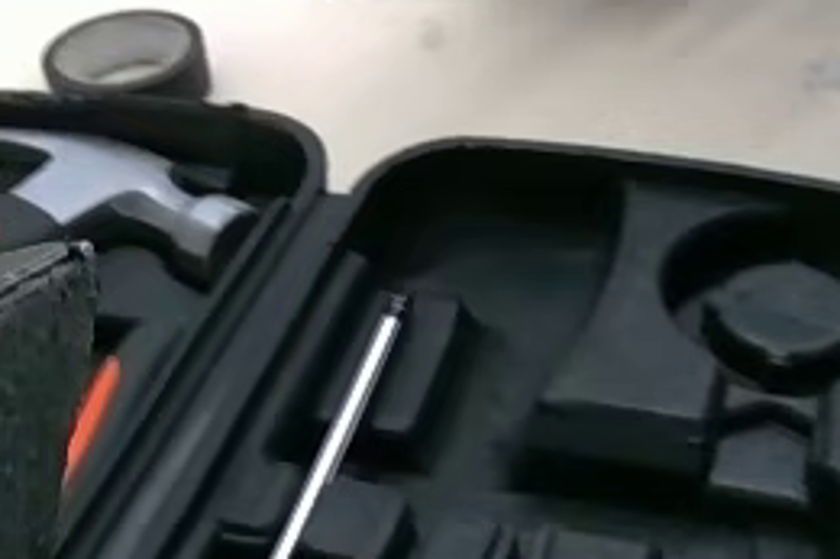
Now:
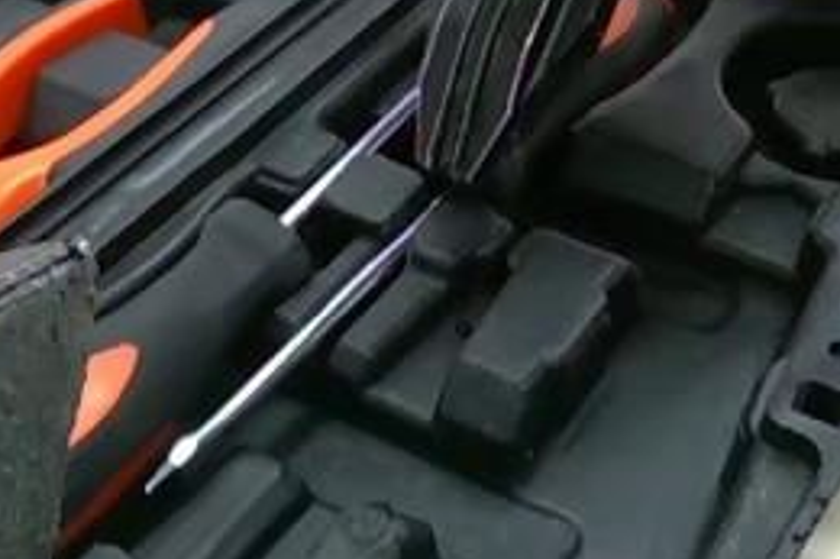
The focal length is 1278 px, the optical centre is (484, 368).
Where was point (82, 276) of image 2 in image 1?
on the gripper
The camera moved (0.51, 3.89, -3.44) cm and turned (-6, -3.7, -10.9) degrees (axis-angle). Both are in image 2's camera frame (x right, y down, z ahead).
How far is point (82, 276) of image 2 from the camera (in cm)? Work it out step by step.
In image 1: it moves with the camera, so can't triangulate
Estimated depth ≈ 9.8 cm
